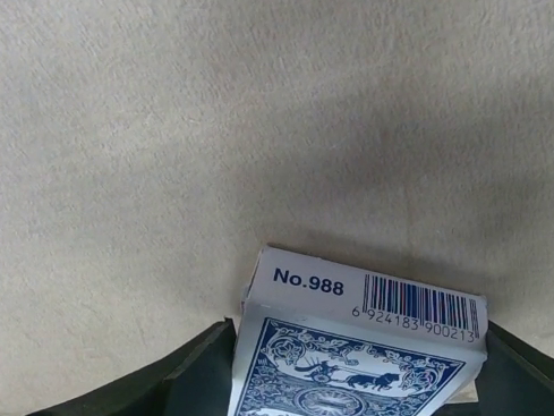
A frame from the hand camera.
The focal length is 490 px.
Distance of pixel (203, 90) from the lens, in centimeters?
Roughly 10.4 centimeters from the viewpoint.
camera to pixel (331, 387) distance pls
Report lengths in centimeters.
Estimated at 14.0 centimeters.
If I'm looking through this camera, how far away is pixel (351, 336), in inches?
Roughly 4.8 inches from the viewpoint.
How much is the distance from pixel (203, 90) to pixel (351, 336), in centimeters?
Around 6.8 centimeters.
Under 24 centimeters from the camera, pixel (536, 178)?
Yes.
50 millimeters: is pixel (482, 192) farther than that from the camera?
Yes.
